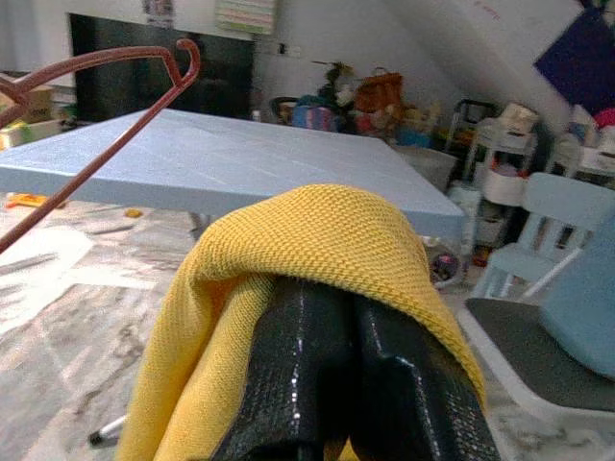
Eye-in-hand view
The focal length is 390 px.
Along the camera's viewing axis, the spot at pixel (365, 383) is 6.1 cm out.
Judging by eye, the garment at (307, 235) is 7.1 cm from the camera.
Of the spot at pixel (543, 436) and the spot at pixel (565, 303), the one nearer the lens is the spot at pixel (565, 303).
The spot at pixel (92, 401) has a depth from the camera of 101.8 cm.
